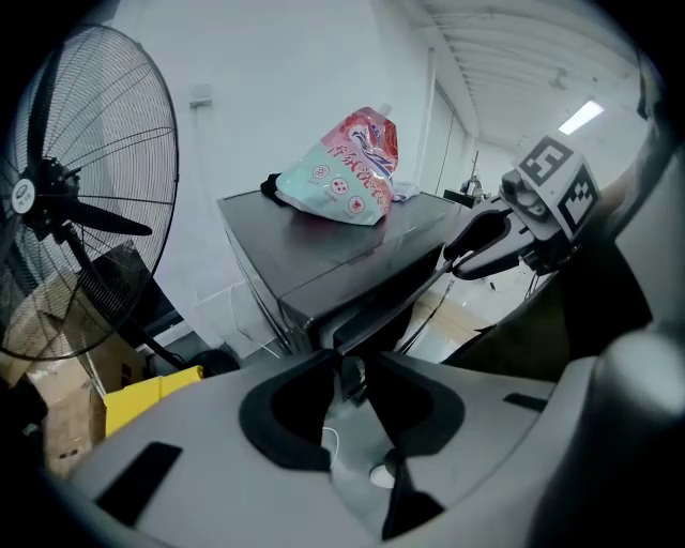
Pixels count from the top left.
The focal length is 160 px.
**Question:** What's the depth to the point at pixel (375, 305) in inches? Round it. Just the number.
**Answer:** 5

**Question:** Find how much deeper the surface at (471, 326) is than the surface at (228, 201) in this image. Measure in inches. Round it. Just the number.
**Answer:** 35

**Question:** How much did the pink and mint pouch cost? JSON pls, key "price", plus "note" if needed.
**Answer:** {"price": null, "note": "can't tell the price from the photo"}

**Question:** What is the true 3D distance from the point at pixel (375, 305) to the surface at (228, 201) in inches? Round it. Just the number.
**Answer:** 17

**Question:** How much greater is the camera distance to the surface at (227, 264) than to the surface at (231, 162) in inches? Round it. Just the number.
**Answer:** 7

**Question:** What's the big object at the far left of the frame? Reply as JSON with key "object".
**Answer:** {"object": "black fan with a wire cage"}

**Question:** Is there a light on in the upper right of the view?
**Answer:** Yes, a bright light is on up there.

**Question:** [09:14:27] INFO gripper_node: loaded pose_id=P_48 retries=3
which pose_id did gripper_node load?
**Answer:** P_48

